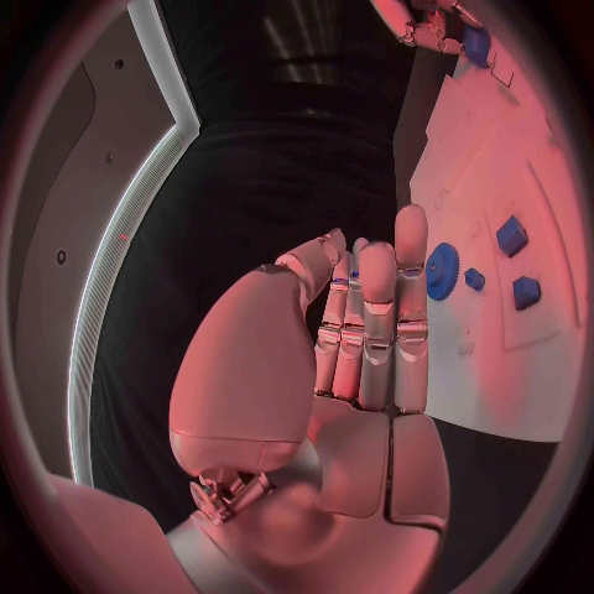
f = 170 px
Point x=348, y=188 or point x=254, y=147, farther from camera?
point x=254, y=147
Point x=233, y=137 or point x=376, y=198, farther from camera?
point x=233, y=137
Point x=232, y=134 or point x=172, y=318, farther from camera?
point x=232, y=134
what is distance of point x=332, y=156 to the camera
866 mm
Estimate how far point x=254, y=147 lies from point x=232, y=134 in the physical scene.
354 mm
